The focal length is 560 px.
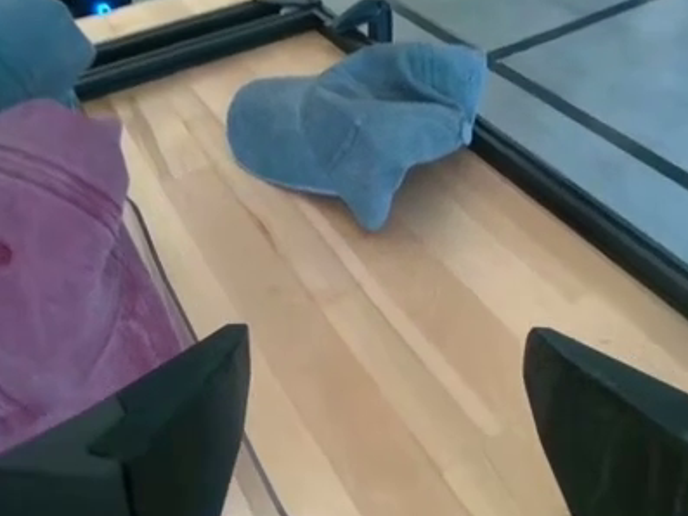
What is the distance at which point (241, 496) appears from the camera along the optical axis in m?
0.29

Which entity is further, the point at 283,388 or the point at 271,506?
the point at 283,388

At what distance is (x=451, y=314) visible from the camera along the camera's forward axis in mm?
367

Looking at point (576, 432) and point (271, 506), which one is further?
point (271, 506)

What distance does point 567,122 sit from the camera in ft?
6.34

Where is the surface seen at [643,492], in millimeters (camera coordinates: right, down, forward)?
(38, 30, 71)

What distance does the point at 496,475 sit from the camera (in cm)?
29.6

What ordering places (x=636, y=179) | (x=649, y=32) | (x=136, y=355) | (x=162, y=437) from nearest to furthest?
(x=162, y=437), (x=136, y=355), (x=636, y=179), (x=649, y=32)

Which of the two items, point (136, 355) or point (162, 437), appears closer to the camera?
point (162, 437)

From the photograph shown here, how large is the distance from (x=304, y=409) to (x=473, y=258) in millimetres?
162

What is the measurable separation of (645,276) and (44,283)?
35.4 centimetres

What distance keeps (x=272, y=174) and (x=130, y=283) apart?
22.6 cm

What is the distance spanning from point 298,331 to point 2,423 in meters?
0.18

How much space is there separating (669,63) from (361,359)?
92.61 inches

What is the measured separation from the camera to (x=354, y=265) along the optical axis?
397 mm

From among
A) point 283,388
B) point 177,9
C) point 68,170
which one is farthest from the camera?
point 177,9

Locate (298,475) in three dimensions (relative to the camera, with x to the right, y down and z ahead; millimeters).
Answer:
(-24, 116, 298)

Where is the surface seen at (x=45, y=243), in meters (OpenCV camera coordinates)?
(-0.116, -0.006, 0.218)

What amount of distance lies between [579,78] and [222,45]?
1875mm

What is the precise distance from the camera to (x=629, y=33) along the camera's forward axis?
2337mm

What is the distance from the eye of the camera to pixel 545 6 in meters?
2.52

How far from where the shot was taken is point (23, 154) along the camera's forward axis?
211mm

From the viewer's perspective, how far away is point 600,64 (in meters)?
2.18
